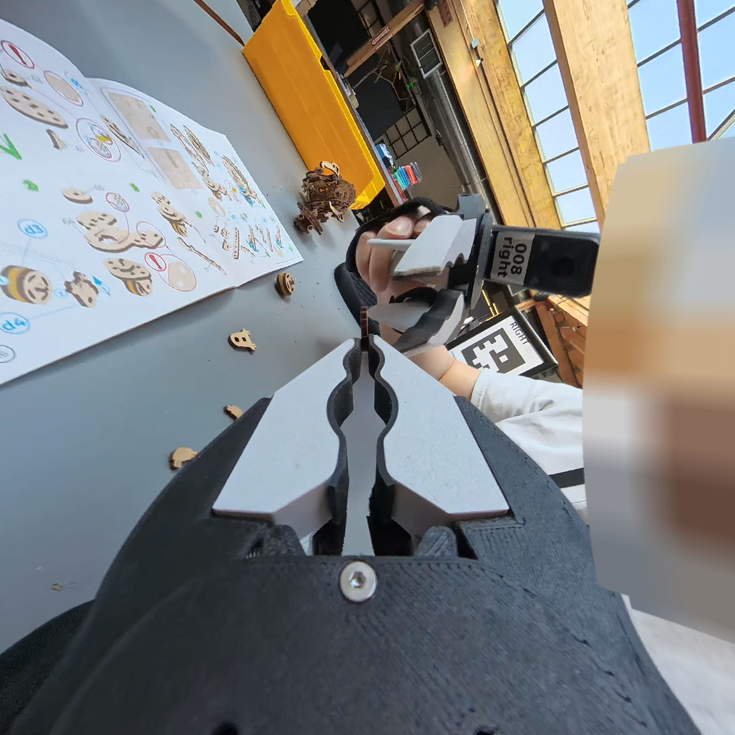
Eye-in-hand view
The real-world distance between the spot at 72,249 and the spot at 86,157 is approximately 5.6cm.
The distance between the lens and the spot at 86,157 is 14.9cm.
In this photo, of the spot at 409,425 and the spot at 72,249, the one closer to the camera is the spot at 409,425.
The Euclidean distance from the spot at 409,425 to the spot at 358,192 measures 58.5cm.
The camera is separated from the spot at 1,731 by 6.5cm.
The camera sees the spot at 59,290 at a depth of 12.1cm.
